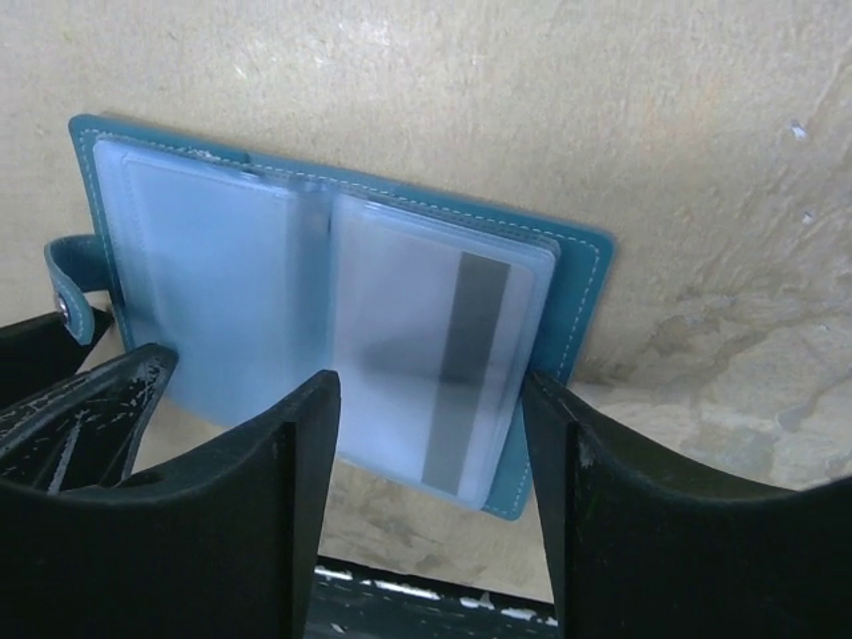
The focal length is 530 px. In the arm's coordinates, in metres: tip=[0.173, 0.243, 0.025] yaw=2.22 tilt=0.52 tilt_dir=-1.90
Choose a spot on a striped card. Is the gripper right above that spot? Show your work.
Striped card: pixel (459, 353)
Where the gripper would land: (436, 373)
Offset right in the picture ≈ 0.007 m
Offset up in the picture ≈ 0.008 m
Picture right, in the arm's axes = (cos(yaw), sin(yaw)) = (cos(2.22), sin(2.22)) = (-0.605, 0.797)
Picture up, in the arm's axes = (-sin(yaw), cos(yaw)) = (-0.797, -0.605)
Move = offset right × picture right + offset up × picture up = 0.007 × (-0.605, 0.797) + 0.008 × (-0.797, -0.605) = (-0.011, 0.001) m
New position = tip + move = (0.173, 0.243) + (-0.011, 0.001) = (0.162, 0.244) m
Distance to move = √((-0.011)² + 0.001²) = 0.011 m
Lined up (within 0.02 m)? 0.011 < 0.02, so yes
